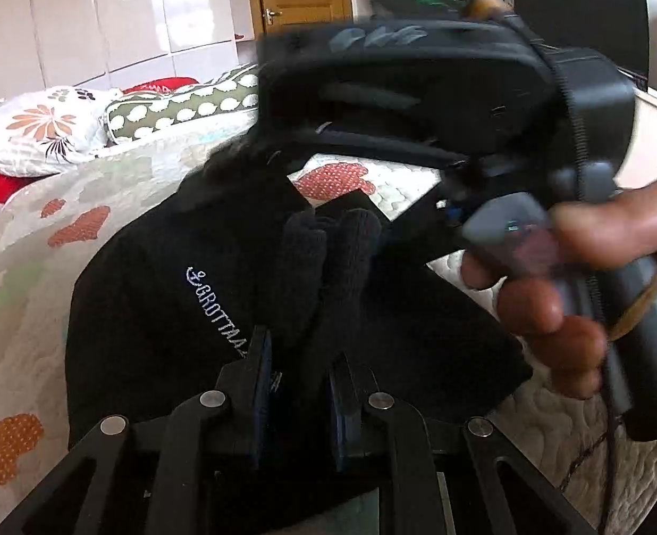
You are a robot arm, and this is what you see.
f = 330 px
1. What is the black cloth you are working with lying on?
It is lying on a bed with a quilted cover.
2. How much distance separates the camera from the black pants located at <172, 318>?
Around 0.145 metres
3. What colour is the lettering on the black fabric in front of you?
White
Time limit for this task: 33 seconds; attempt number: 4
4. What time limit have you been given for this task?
The time limit is 33 seconds.
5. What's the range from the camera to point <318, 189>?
Around 0.315 metres
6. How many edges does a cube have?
12 edges
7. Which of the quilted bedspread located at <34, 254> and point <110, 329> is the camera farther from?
The quilted bedspread located at <34, 254>
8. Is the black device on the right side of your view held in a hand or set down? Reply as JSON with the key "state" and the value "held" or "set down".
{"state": "held"}
